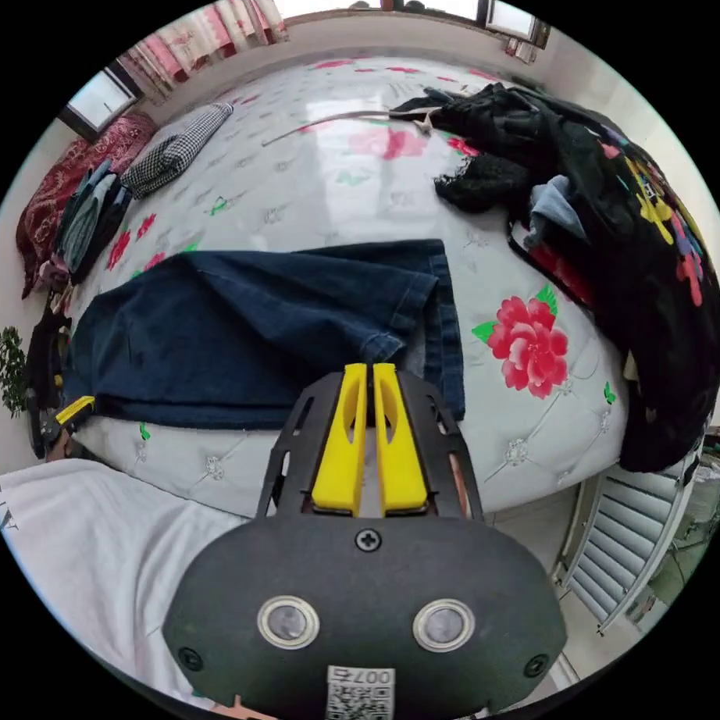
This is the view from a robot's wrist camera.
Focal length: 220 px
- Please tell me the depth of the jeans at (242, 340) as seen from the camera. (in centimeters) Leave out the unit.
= 27.7
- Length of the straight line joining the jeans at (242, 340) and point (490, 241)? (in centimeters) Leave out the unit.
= 39.4
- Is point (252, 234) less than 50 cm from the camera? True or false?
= True
